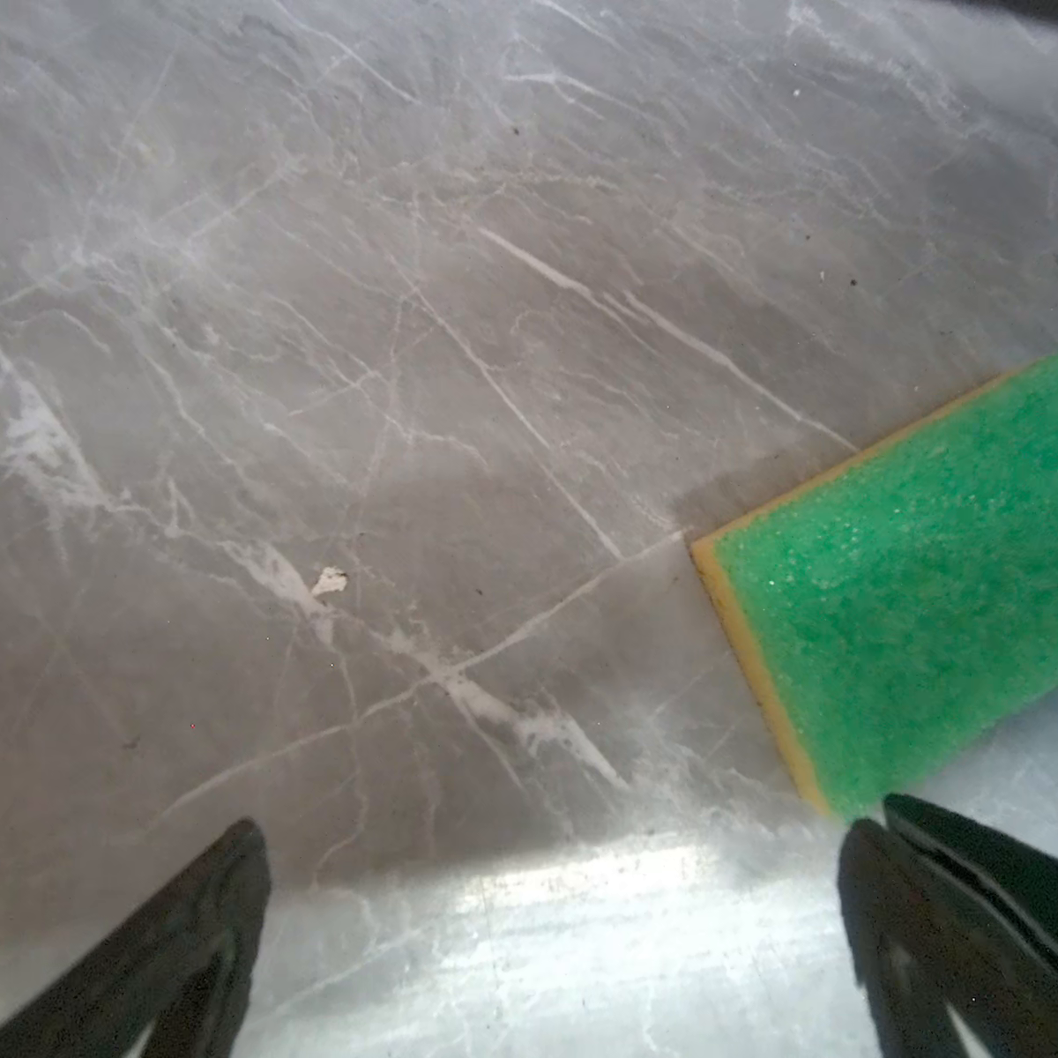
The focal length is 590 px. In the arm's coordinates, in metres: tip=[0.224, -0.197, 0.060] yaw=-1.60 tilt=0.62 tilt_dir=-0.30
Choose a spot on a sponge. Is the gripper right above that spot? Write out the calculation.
Sponge: at (927, 585)
Spot straight below the gripper: (511, 773)
Offset right in the picture ≈ 0.098 m
Offset up in the picture ≈ 0.042 m
Picture right, in the arm's axes = (cos(yaw), sin(yaw)) = (cos(-1.60), sin(-1.60)) = (-0.029, -1.000)
Picture up, in the arm's axes = (-sin(yaw), cos(yaw)) = (1.000, -0.029)
Move = offset right × picture right + offset up × picture up = 0.098 × (-0.029, -1.000) + 0.042 × (1.000, -0.029) = (0.039, -0.099) m
Target = tip + move = (0.224, -0.197) + (0.039, -0.099) = (0.263, -0.296) m
Distance to move = √(0.039² + (-0.099)²) = 0.106 m
Lined up (within 0.02 m)? 0.106 ≥ 0.02, so no
